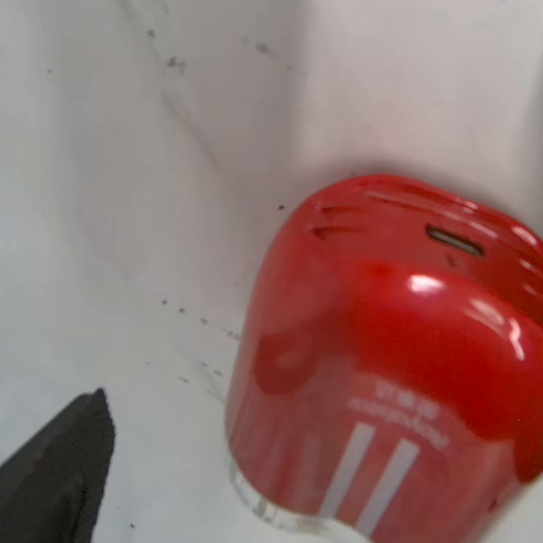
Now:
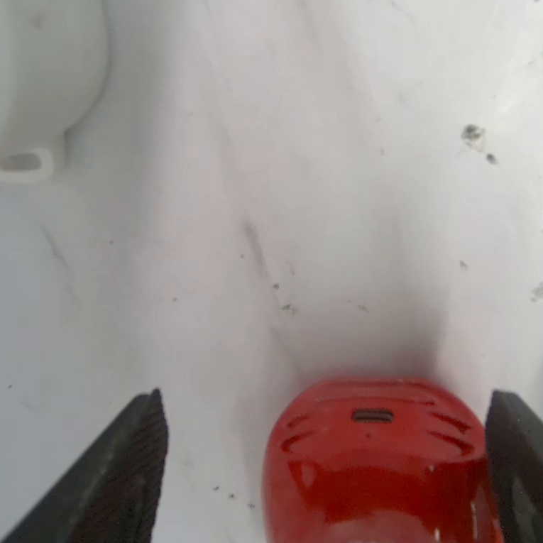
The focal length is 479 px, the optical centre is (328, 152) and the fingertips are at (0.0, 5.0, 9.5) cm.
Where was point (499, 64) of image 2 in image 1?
out of view
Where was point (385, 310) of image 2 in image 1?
[292, 47]
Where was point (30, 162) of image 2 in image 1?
out of view
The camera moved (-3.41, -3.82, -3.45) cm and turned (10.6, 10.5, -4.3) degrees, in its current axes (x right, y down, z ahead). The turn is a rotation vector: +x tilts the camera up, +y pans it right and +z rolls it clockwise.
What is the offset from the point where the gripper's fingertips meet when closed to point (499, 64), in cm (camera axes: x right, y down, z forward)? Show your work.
Match in image 1: out of view, so can't triangulate
Depth by eye ≈ 9.5 cm
Right of the camera ≈ 3.4 cm
Down from the camera ≈ -1.6 cm
From the fingertips = (right, down, depth) − fingertips = (3.4, -1.6, 9.5) − (0.0, 5.0, 9.5) = (3.4, -6.6, 0.0) cm
If I closed now, would that point be between the fingertips? no
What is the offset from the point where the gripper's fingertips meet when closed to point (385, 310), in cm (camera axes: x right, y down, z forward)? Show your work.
Match in image 1: (292, 47)
Lens distortion: small, but non-square pixels can throw off triangulation
Depth by eye ≈ 11.6 cm
Right of the camera ≈ 1.4 cm
Down from the camera ≈ 3.6 cm
From the fingertips = (right, down, depth) − fingertips = (1.4, 3.6, 11.6) − (0.0, 5.0, 9.5) = (1.4, -1.4, 2.1) cm
If I closed now, would that point be between the fingertips? no
